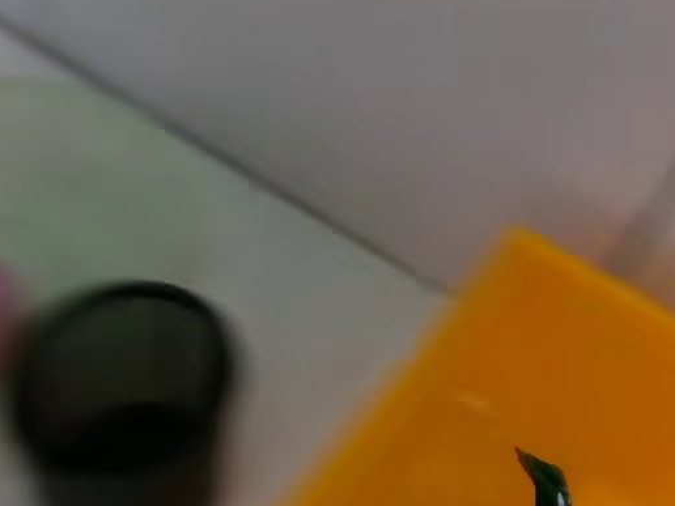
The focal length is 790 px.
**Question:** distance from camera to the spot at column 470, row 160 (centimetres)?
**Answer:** around 39.7 cm

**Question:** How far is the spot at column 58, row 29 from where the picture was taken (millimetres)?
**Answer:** around 515 mm

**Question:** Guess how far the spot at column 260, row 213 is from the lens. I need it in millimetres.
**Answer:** around 473 mm

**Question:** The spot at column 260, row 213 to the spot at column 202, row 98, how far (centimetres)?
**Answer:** around 7.8 cm

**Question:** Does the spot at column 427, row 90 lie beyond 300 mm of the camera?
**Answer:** yes

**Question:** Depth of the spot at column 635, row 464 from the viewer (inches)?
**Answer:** around 15.3 in

